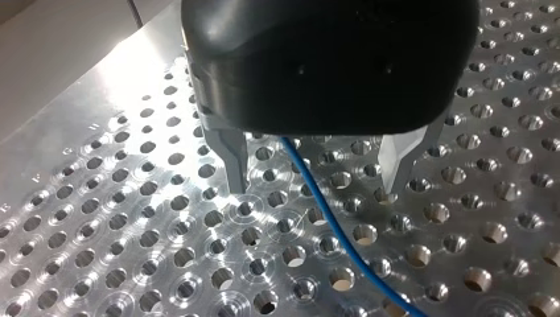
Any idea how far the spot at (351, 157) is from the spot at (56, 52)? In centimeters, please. Looks like 196.3 cm.
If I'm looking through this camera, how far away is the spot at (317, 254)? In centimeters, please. It's about 15.4 cm away.
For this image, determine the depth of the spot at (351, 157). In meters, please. Its depth is about 0.180 m.
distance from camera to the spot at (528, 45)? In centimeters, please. 20.5 cm from the camera.
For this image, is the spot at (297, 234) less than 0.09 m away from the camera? No.
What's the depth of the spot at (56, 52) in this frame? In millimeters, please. That's 1768 mm.
